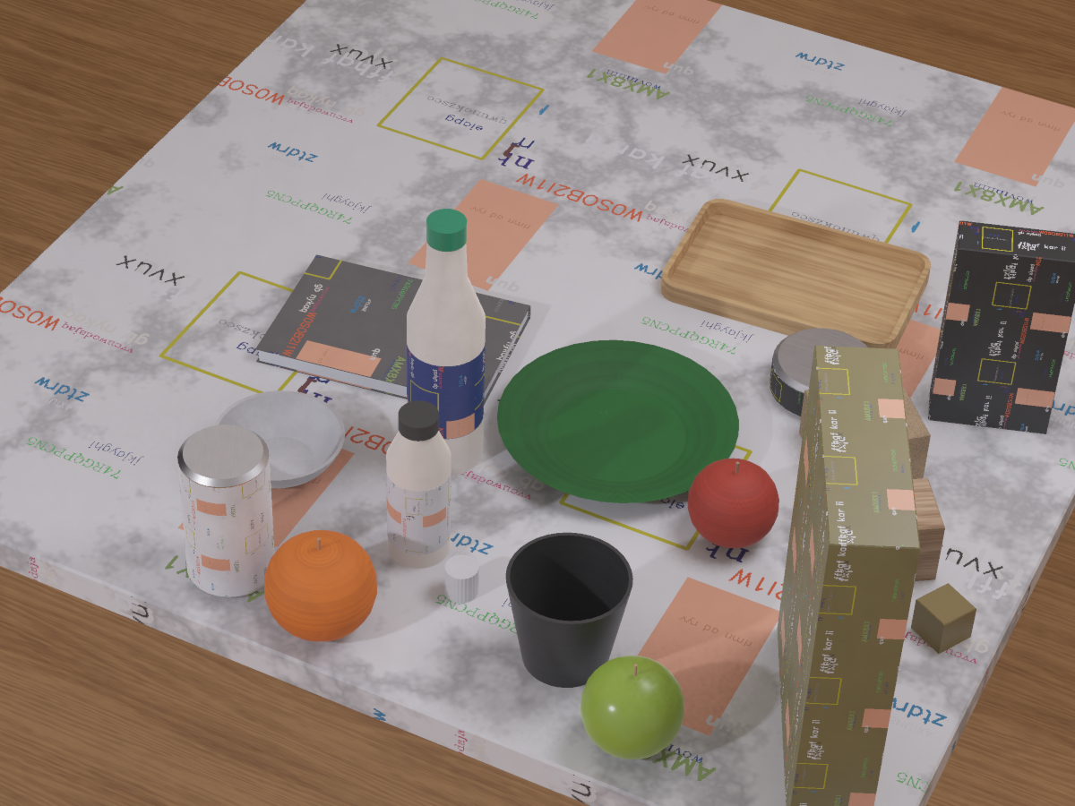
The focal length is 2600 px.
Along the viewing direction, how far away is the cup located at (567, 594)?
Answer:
6.3 feet
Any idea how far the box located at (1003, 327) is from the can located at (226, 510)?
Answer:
2.1 feet
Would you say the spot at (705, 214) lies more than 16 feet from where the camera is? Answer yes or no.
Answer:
no
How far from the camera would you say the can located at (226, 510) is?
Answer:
6.1 feet
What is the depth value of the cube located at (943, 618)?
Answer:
6.2 feet
